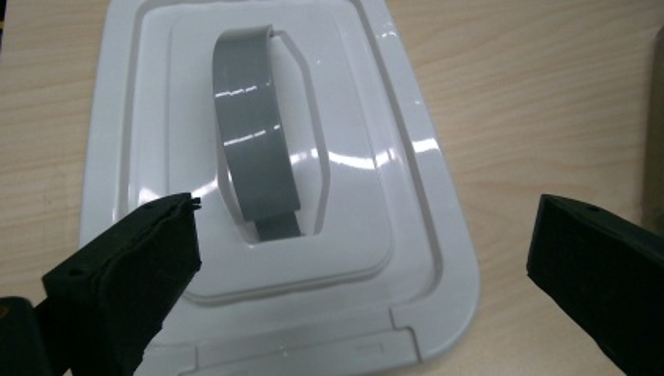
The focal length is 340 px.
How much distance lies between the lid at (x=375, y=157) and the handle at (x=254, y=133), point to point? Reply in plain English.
Looks like 0.067 metres.
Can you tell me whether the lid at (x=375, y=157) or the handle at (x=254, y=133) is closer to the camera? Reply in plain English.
The handle is closer.
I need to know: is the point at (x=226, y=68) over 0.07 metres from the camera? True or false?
True
